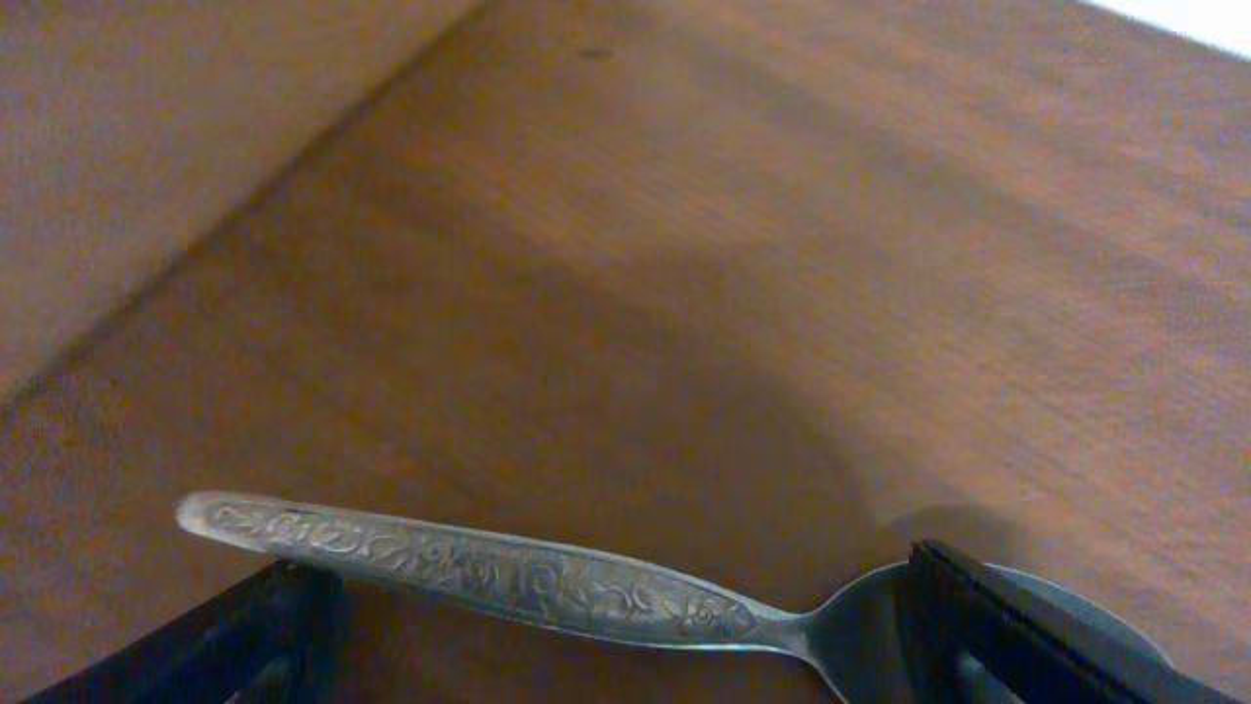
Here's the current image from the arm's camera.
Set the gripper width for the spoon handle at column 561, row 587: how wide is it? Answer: 0.4 in wide.
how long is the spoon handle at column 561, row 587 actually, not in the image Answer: About 3.9 in, I think.
